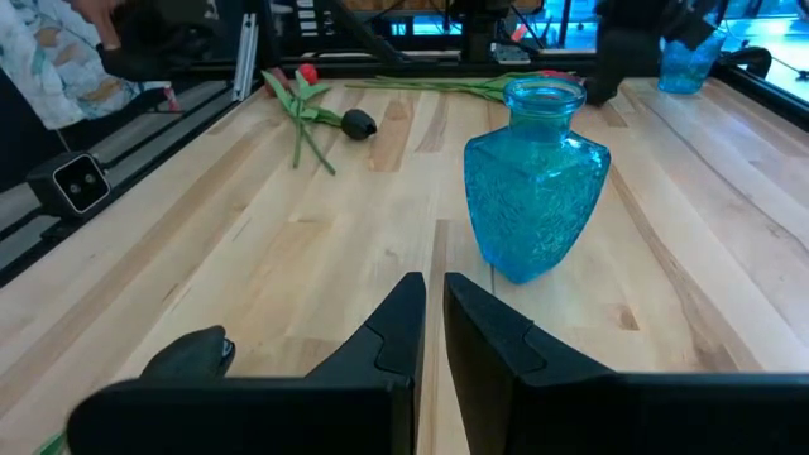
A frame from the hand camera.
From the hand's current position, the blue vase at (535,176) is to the right.
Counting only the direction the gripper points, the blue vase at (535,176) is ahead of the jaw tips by 12 centimeters.
